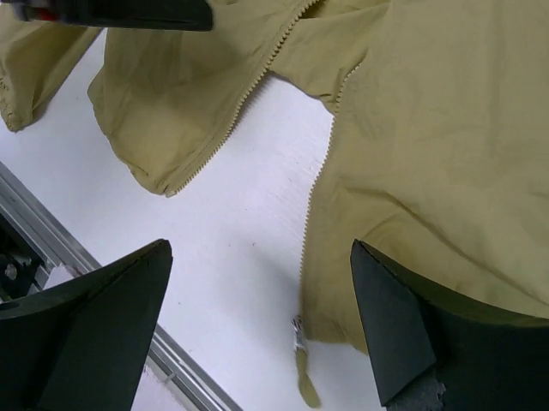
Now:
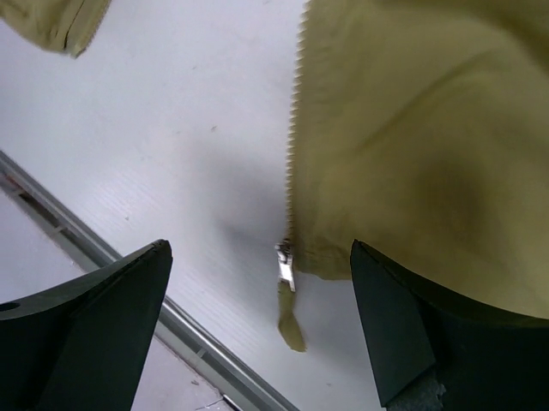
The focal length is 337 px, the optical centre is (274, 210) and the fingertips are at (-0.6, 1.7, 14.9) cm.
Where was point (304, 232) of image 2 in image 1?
[310, 310]
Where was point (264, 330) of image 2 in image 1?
[286, 392]
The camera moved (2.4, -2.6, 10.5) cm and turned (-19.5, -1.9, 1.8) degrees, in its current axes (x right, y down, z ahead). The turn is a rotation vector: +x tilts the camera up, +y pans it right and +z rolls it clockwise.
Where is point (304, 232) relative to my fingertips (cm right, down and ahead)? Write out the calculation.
In image 1: (310, 310)
Lens distortion: small
With the camera's turn undone = (310, 310) rotated by (19.5, 1.9, -1.8) degrees = (321, 191)
Disparity in y = 191 - 232 = -41 px
Pixels from centre = 191 - 210 = -19 px
Depth = (focal length * move down - pixels from centre * move ahead) / disparity = (337 * (-2.6) - (-19) * 10.5) / (-41) = (-876.2 - (-199.5)) / (-41) = -676.7 / (-41) = 16.5 cm
Right of the camera = (x - centre x) * depth / focal length = (304 - 274) * 16.5 / 337 = 1.5 cm
Down from the camera = (y - centre y) * depth / focal length = (232 - 210) * 16.5 / 337 = 1.1 cm
Offset = (right, down, depth) - fingertips = (1.5, 1.1, 16.5) - (-0.6, 1.7, 14.9) = (2.1, -0.6, 1.6) cm
Between the fingers? maybe
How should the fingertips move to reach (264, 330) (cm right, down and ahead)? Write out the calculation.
In image 1: (286, 392)
Lens distortion: small
With the camera's turn undone = (286, 392) rotated by (19.5, 1.9, -1.8) degrees = (299, 262)
Disparity in y = 262 - 330 = -68 px
Pixels from centre = 262 - 210 = 52 px
Depth = (focal length * move down - pixels from centre * move ahead) / disparity = (337 * (-2.6) - 52 * 10.5) / (-68) = (-876.2 - 546) / (-68) = -1422.2 / (-68) = 20.9 cm
Right of the camera = (x - centre x) * depth / focal length = (264 - 274) * 20.9 / 337 = -0.6 cm
Down from the camera = (y - centre y) * depth / focal length = (330 - 210) * 20.9 / 337 = 7.4 cm
Offset = (right, down, depth) - fingertips = (-0.6, 7.4, 20.9) - (-0.6, 1.7, 14.9) = (0.0, 5.7, 6.0) cm
Between the fingers? no
